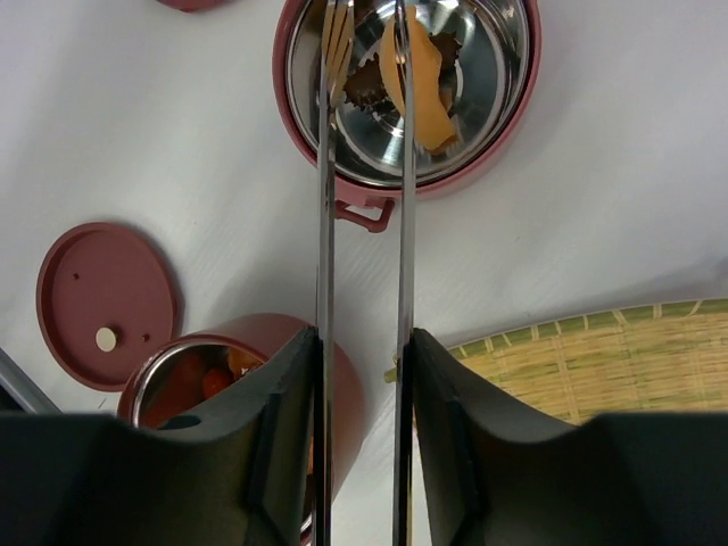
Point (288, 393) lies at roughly 0.09 meters from the camera.
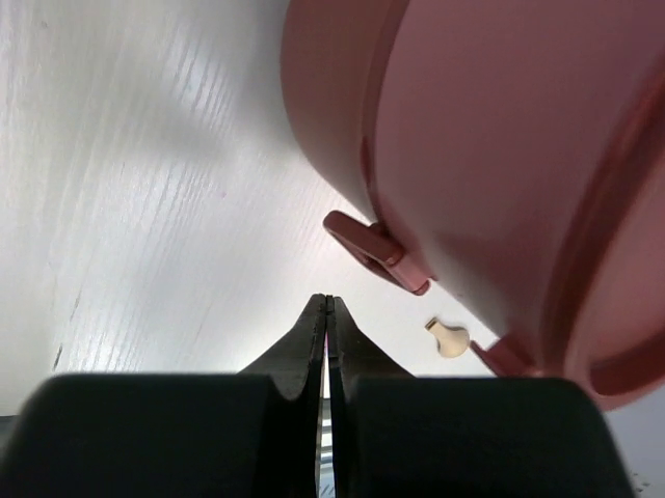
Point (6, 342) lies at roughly 0.19 meters from the camera.
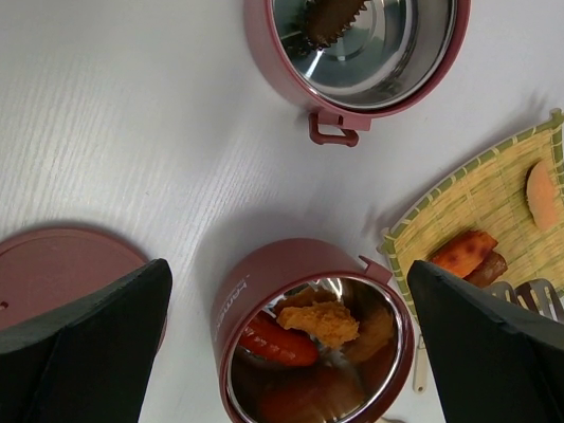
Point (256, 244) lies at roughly 0.35 meters from the camera.
